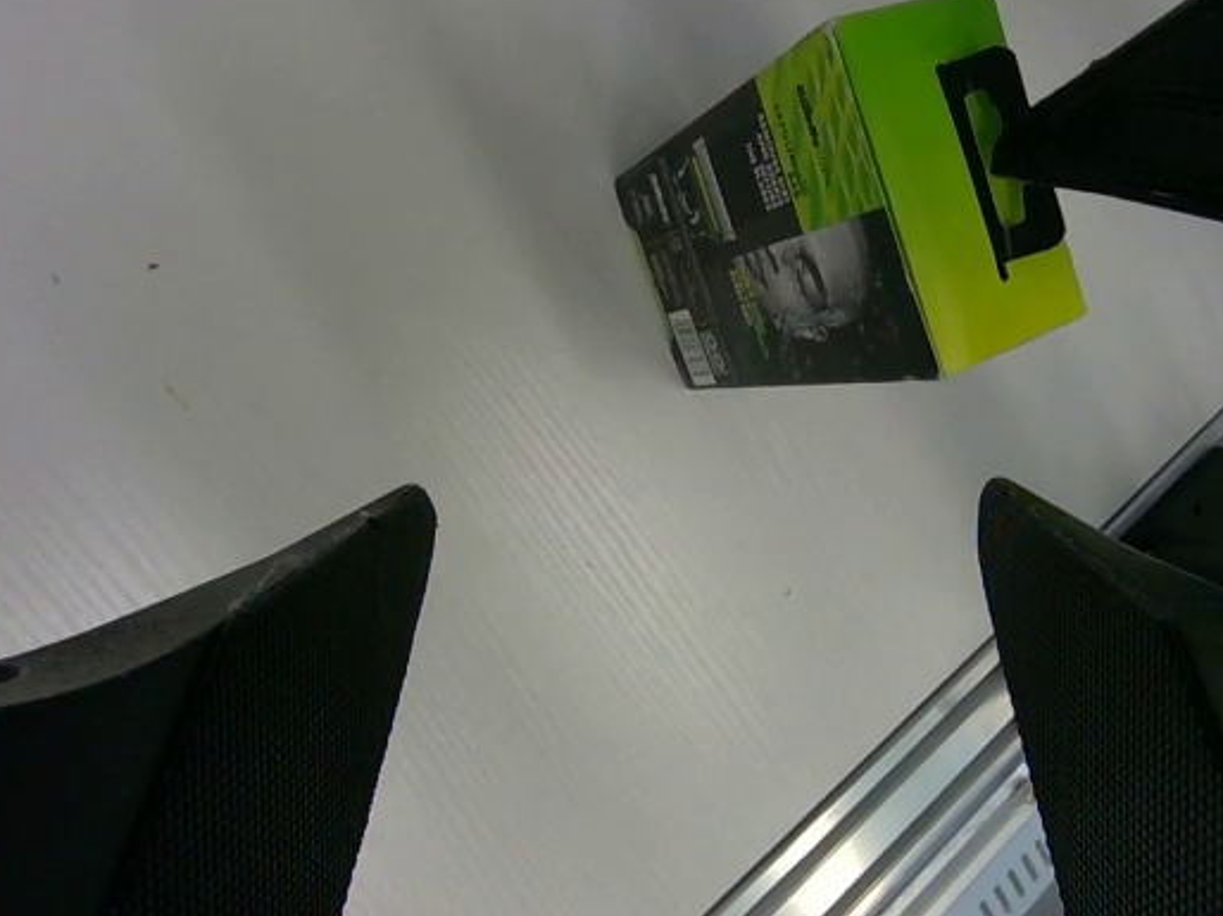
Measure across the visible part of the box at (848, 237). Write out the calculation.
Actual size: about 9.3 cm
Edges: (792, 50), (891, 378)
Size in pixels = sqrt((891 - 792)^2 + (378 - 50)^2) = 343 px
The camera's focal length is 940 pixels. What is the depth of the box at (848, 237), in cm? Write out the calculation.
Distance = focal length * actual size / size in pixels = 940 * 9.3 / 343 = 25.5 cm
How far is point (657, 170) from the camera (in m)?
0.353
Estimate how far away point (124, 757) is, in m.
0.072
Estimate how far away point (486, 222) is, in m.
0.374
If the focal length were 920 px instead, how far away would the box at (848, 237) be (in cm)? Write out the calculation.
Distance = focal length * actual size / size in pixels = 920 * 9.3 / 343 = 24.9 cm
